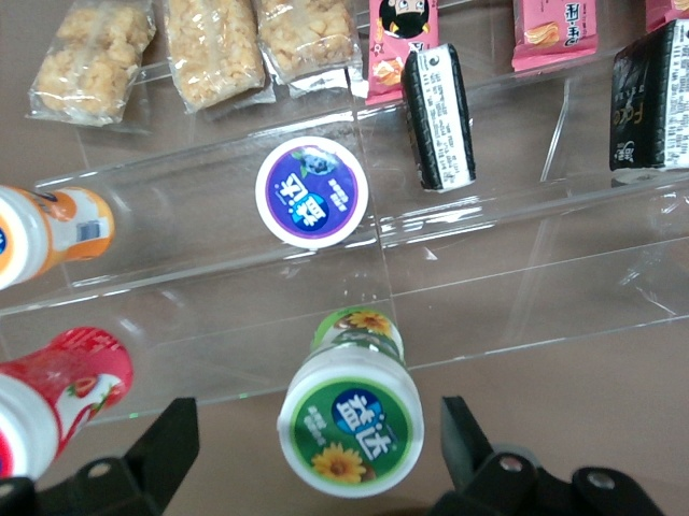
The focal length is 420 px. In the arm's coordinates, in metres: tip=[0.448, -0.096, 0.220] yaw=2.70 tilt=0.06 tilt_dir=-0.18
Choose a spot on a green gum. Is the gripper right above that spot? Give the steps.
Green gum: at (352, 420)
Spot straight below the gripper: (323, 400)
Error right in the picture: about 0.012 m
Error up in the picture: about -0.006 m
Picture right, in the arm's axes = (cos(yaw), sin(yaw)) = (cos(2.70), sin(2.70)) = (-0.904, 0.427)
Picture up, in the arm's axes = (-sin(yaw), cos(yaw)) = (-0.427, -0.904)
Move = error right * picture right + error up * picture up = 0.012 * (-0.904, 0.427) + (-0.006) * (-0.427, -0.904) = (-0.008, 0.011) m
New position = tip + move = (0.448, -0.096) + (-0.008, 0.011) = (0.440, -0.085) m
Length of the move = sqrt((-0.008)^2 + 0.011^2) = 0.014 m
Lined up (within 0.02 m)? 0.014 < 0.02, so yes
